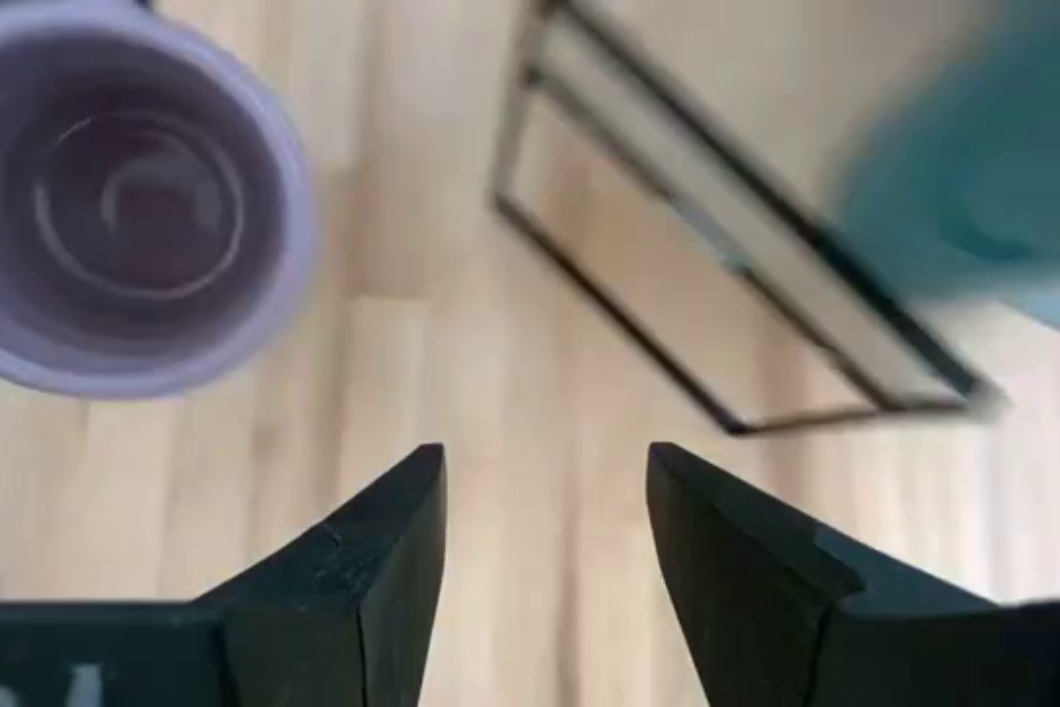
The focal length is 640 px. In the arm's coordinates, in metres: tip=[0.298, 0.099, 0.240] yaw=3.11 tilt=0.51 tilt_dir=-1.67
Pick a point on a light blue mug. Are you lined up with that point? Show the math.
Light blue mug: at (984, 187)
Spot straight below the gripper: (494, 456)
Offset right in the image ≈ 0.133 m
Offset up in the image ≈ 0.078 m
Image right, in the arm's axes = (cos(yaw), sin(yaw)) = (cos(3.11), sin(3.11)) = (-1.000, 0.032)
Image up, in the arm's axes = (-sin(yaw), cos(yaw)) = (-0.032, -1.000)
Move = offset right · image right + offset up · image up = 0.133 · (-1.000, 0.032) + 0.078 · (-0.032, -1.000) = (-0.135, -0.074) m
Goal = tip + move = (0.298, 0.099) + (-0.135, -0.074) = (0.163, 0.025) m
Length of the move = √((-0.135)² + (-0.074)²) = 0.154 m
Lined up (within 0.02 m)? 0.154 ≥ 0.02, so no
